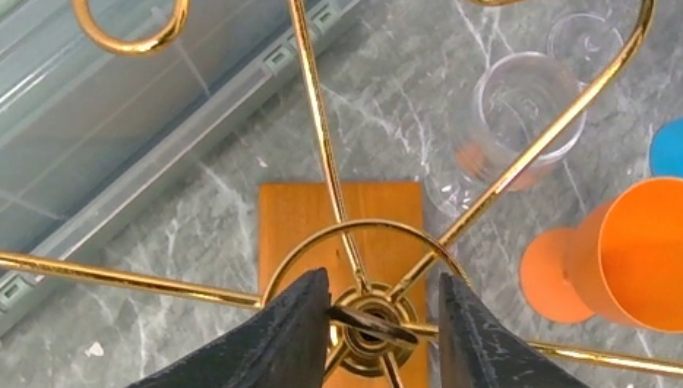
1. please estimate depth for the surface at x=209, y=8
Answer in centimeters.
Roughly 33.2 cm.
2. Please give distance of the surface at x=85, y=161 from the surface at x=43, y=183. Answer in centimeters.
Roughly 2.4 cm.
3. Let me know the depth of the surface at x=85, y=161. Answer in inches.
Roughly 13.9 in.
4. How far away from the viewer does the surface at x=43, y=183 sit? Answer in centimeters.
Roughly 34.2 cm.
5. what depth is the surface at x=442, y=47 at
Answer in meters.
Roughly 0.516 m.
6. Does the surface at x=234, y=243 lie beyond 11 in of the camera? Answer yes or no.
Yes.
